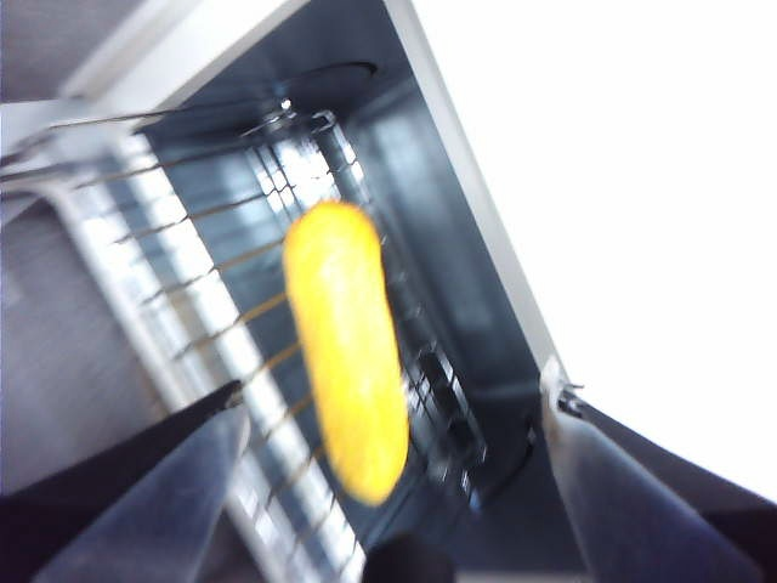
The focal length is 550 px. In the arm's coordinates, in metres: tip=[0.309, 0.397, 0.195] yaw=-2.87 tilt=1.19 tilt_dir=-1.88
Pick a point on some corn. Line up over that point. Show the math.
Corn: pixel (346, 351)
Where the gripper would land: (45, 473)
Error right in the picture ≈ 0.060 m
Error up in the picture ≈ 0.049 m
Picture right, in the arm's axes = (cos(yaw), sin(yaw)) = (cos(-2.87), sin(-2.87)) = (-0.963, -0.268)
Picture up, in the arm's axes = (-sin(yaw), cos(yaw)) = (0.268, -0.963)
Move = error right × picture right + error up × picture up = 0.060 × (-0.963, -0.268) + 0.049 × (0.268, -0.963) = (-0.045, -0.063) m
Target = tip + move = (0.309, 0.397) + (-0.045, -0.063) = (0.264, 0.334) m
Distance to move = √((-0.045)² + (-0.063)²) = 0.077 m
Lined up before the move (within 0.02 m)? 0.077 ≥ 0.02, so no
